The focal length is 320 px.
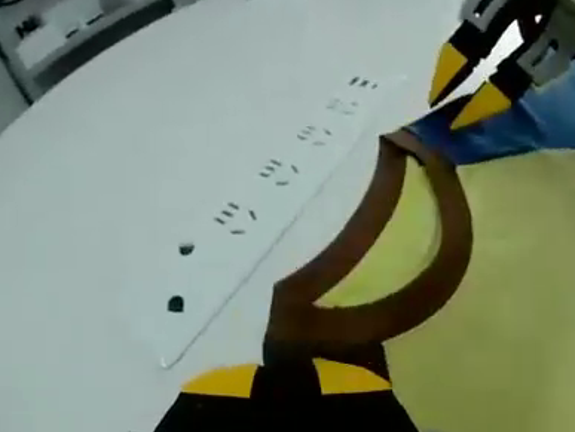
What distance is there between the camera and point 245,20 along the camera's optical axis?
43.5cm

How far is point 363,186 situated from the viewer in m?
0.180

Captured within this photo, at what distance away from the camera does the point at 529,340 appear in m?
0.105

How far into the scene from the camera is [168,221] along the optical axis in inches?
7.36

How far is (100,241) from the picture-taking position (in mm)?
186

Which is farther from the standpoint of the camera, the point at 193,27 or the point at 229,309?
the point at 193,27

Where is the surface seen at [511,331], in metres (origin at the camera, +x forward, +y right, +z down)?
(0.111, 0.103, 0.052)

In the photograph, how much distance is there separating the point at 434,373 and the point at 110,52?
0.686m

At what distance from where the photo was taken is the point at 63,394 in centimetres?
12.2

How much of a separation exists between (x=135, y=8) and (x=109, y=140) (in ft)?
5.783

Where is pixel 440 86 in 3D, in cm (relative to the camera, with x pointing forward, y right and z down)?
(18.5, 10.5, -8.8)

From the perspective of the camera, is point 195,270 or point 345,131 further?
point 345,131

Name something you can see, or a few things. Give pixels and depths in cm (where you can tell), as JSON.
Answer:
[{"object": "blue cloth", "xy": [541, 129], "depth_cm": 18.2}, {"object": "brown neckband", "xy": [415, 236], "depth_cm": 15.1}, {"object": "white table", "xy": [95, 207], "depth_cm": 20.8}, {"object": "yellow garment", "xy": [571, 311]}]

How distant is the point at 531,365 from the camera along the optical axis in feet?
0.322

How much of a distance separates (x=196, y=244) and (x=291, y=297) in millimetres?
65

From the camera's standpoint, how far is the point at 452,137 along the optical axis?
19.0 cm

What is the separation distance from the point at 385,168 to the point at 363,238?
5.3 cm

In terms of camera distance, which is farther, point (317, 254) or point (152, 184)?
point (152, 184)
